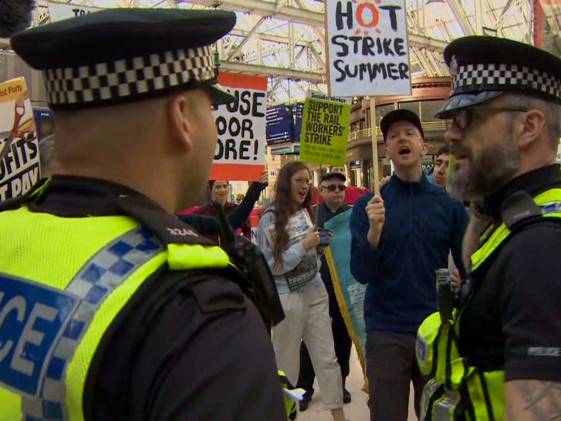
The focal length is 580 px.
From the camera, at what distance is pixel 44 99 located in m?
8.66

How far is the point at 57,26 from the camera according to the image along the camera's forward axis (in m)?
0.97

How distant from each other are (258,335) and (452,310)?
0.93 meters

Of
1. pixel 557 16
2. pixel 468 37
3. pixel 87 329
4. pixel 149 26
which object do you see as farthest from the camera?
pixel 557 16

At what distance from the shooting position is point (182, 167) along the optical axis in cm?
99

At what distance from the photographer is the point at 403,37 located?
3800 mm

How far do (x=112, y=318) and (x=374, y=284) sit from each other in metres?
2.35

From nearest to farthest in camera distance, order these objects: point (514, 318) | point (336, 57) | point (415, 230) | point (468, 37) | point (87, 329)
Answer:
1. point (87, 329)
2. point (514, 318)
3. point (468, 37)
4. point (415, 230)
5. point (336, 57)

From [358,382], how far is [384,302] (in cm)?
238

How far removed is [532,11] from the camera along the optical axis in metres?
5.07

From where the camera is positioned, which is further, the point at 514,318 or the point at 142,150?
the point at 514,318

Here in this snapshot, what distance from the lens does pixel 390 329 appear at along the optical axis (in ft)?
9.41

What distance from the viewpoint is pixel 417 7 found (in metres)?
16.6

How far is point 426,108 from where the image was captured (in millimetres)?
23077

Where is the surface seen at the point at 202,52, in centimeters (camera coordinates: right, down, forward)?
(-13, -27, 101)

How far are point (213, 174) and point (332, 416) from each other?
1906mm

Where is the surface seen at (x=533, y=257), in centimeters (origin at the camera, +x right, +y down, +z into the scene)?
(58, 11, 130)

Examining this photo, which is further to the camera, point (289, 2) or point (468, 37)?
point (289, 2)

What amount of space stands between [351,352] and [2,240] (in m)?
5.35

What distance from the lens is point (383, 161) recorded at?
25708mm

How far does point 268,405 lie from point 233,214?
3.95 meters

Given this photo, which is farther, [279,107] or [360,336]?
[279,107]

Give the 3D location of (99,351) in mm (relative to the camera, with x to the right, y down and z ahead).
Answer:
(-228, 177, 743)
